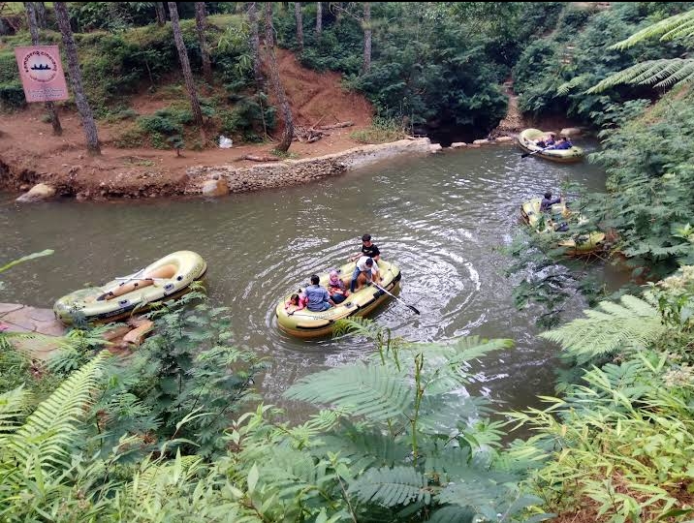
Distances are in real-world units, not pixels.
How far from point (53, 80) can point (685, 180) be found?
16383 millimetres

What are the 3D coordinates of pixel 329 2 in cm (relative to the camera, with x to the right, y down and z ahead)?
(-89, -1287, 2206)

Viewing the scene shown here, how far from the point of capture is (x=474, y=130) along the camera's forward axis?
870 inches

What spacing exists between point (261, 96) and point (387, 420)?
58.4ft

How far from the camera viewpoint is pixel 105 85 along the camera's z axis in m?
17.6

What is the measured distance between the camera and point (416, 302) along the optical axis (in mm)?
8656

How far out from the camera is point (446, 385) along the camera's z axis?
1.76 m

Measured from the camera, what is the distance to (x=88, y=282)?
965 centimetres

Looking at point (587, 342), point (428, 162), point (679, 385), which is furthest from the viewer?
point (428, 162)

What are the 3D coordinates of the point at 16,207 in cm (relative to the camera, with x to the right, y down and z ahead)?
(-1014, -165, 1366)

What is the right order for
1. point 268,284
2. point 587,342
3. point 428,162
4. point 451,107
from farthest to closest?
point 451,107 → point 428,162 → point 268,284 → point 587,342

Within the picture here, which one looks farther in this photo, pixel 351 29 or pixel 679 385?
pixel 351 29

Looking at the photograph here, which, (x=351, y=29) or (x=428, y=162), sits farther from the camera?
(x=351, y=29)

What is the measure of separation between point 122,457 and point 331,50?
2239cm

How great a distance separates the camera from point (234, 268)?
10.2 metres

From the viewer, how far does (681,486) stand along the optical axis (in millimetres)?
1964

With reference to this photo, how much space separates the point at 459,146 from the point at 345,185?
734 centimetres

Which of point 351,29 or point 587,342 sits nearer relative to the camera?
point 587,342

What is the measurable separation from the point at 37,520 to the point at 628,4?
2696cm

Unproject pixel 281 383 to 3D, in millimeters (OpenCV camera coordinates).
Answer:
(-996, 1852, 6770)

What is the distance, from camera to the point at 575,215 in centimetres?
595

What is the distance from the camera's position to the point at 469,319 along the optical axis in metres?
7.95

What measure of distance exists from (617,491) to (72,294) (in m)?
9.18
